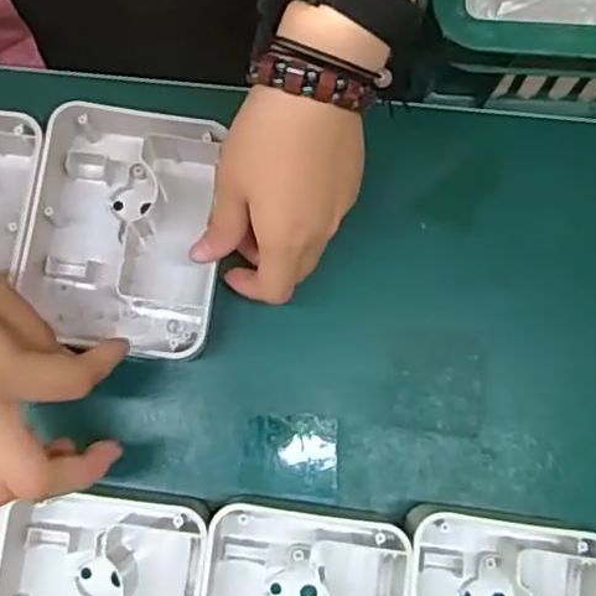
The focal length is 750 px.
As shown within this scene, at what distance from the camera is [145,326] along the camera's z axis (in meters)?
0.409

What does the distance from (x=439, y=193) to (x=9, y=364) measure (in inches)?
10.15

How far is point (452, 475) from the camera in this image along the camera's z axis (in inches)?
16.25

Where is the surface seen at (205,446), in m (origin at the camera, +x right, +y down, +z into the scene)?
(-0.051, 0.081, 0.411)

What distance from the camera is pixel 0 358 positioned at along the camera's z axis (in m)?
0.286

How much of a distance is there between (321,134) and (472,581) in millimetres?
240

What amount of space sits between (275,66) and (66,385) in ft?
0.523

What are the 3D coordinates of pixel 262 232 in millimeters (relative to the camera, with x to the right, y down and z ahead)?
(-17, -31, 349)

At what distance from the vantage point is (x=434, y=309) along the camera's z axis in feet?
1.391

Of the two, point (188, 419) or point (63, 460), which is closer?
point (63, 460)

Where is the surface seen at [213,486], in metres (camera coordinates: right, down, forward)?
(-0.046, 0.101, 0.406)

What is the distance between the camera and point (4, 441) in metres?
0.294

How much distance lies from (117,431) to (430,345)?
0.590 ft

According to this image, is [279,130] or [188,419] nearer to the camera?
[279,130]

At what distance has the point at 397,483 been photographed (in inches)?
16.19

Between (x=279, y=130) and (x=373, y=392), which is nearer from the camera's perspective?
(x=279, y=130)

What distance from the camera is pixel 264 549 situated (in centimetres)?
38.8

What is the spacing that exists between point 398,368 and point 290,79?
7.07 inches

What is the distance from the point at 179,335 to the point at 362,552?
14.8cm

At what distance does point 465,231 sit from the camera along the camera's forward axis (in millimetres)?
431

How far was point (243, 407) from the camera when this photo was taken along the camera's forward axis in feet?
1.364
